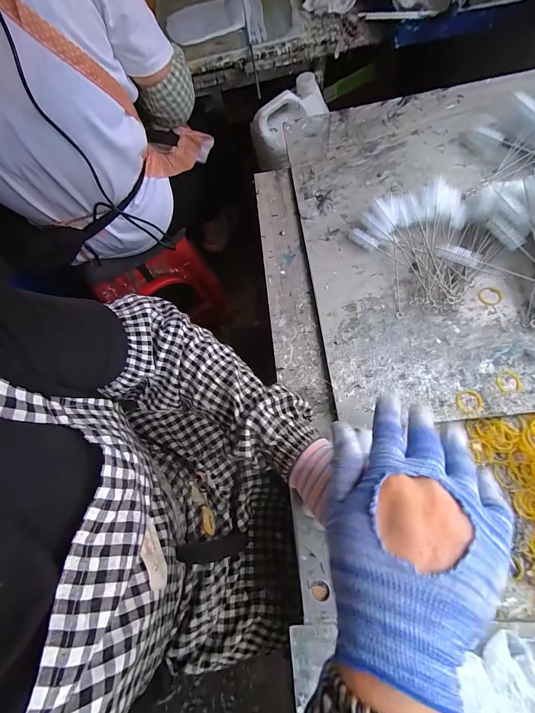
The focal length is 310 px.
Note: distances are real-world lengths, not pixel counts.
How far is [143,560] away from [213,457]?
0.205 meters

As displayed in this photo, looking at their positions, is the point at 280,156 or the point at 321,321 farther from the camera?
the point at 280,156

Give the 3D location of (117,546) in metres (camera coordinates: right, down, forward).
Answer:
(-0.118, 0.146, 0.237)

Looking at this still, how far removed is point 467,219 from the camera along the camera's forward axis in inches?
18.58

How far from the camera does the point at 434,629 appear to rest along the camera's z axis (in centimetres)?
17.8

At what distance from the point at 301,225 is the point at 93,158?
14.21 inches

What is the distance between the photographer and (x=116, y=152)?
1.588 feet

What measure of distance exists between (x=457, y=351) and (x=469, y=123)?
15.74 inches

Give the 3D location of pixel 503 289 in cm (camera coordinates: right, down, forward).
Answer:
(32.7, -9.7, 45.7)

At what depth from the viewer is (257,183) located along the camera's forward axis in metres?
0.549

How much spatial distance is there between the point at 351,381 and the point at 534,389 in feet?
0.724

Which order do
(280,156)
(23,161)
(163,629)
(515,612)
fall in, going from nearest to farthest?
(163,629) → (515,612) → (23,161) → (280,156)

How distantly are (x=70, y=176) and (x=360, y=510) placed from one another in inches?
24.70

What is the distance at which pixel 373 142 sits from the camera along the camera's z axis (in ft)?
1.787

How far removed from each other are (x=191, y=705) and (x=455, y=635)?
44.23 inches

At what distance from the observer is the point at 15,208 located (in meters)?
0.527

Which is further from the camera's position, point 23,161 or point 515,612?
point 23,161

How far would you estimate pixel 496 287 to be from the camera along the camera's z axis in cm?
45.8

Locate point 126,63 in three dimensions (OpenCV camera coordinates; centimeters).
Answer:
(-21.6, -44.7, 43.7)

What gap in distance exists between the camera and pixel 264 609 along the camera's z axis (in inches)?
17.49

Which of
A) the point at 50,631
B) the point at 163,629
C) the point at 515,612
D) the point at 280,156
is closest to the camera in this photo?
the point at 50,631

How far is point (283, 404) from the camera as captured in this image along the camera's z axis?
31.5 cm

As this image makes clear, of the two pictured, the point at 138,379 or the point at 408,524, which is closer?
the point at 408,524
